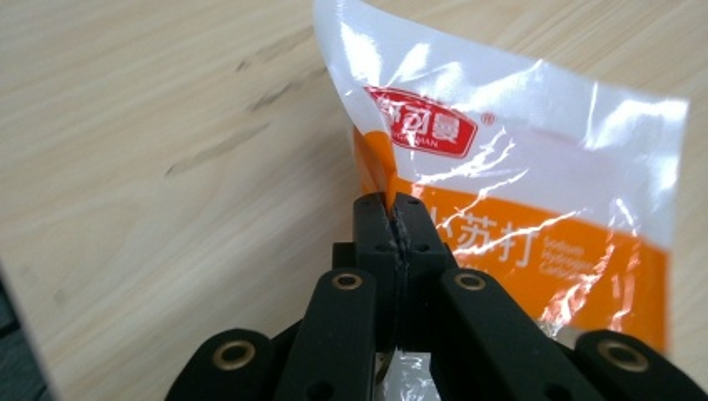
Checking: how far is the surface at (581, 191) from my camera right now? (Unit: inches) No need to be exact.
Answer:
~6 inches.
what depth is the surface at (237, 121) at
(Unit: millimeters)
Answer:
~166 millimeters.
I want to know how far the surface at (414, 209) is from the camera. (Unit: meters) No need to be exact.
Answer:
~0.11 meters.
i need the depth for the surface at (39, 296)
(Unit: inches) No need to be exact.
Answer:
~5 inches.
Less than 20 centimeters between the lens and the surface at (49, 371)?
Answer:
Yes.
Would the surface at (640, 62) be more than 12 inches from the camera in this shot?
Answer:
No.
